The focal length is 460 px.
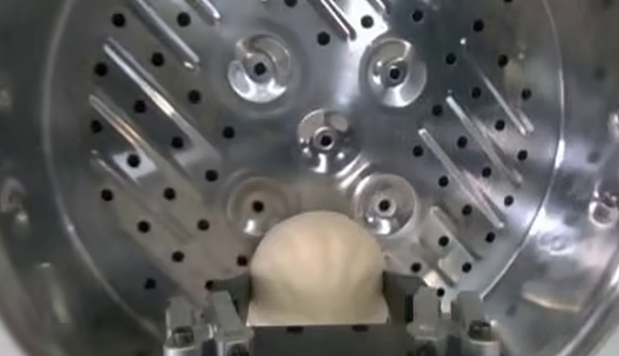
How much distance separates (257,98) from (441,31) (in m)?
0.104

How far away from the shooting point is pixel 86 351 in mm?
188

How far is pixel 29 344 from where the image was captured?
0.165 meters

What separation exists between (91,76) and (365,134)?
0.141 meters

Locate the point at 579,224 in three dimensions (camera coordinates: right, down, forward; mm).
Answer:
(145, 25, 243)

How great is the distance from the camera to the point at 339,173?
25.0 centimetres

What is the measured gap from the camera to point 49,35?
202 mm

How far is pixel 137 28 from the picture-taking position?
8.61 inches

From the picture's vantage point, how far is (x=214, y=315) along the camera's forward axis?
0.160 metres

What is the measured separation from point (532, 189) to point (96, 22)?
0.835 feet

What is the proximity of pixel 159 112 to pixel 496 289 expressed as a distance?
0.217 m

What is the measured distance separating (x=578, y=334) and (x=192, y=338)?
181mm

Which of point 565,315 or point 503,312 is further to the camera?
point 503,312

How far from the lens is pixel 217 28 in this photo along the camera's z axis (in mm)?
224

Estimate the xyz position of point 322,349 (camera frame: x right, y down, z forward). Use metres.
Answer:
(0.004, 0.057, 0.148)

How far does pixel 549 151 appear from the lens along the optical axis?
270 mm

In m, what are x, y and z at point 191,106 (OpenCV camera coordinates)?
(-0.060, -0.036, 0.230)

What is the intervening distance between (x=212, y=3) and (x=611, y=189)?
0.720ft

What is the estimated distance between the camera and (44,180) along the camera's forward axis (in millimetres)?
209

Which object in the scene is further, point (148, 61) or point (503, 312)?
point (503, 312)

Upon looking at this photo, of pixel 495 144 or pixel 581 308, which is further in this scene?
pixel 495 144
